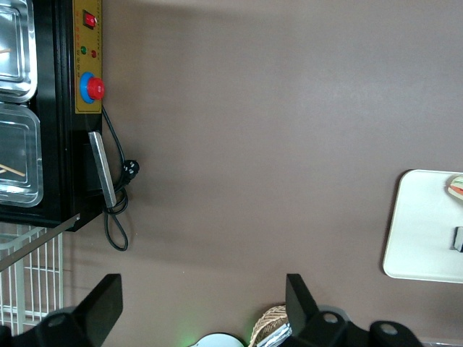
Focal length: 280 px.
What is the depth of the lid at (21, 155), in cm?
49.3
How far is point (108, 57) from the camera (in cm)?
57.3
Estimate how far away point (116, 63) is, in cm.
57.5
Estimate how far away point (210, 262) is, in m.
0.66
